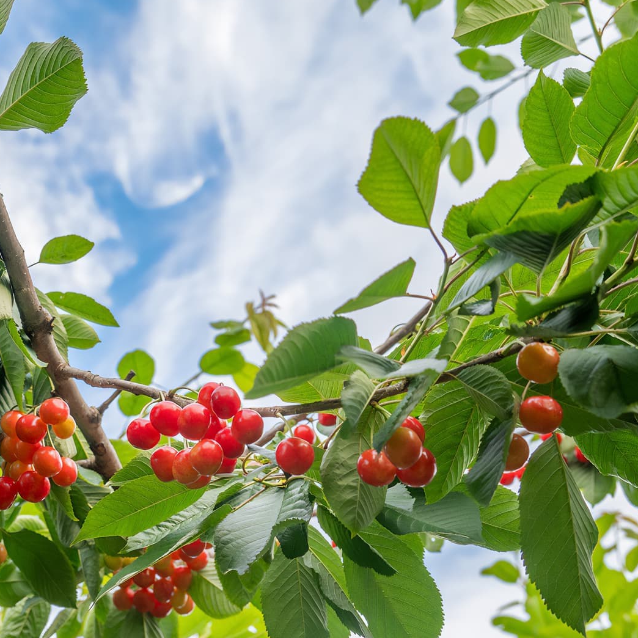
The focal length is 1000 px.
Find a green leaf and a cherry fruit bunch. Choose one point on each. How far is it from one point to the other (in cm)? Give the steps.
Green leaf: pixel (558, 538), depth ≈ 48.1 cm
Cherry fruit bunch: pixel (33, 455), depth ≈ 63.2 cm
Difference in the image plane ≈ 28.9 cm
Depth difference = 63.2 − 48.1 = 15.1 cm
Total distance = √(difference in the image plane² + depth difference²) = √(28.9² + 15.1²) = 32.6 cm
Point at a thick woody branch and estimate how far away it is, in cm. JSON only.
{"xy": [9, 241], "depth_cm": 63.1}
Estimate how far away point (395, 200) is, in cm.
46.1
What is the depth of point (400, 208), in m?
0.46
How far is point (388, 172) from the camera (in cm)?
45.2
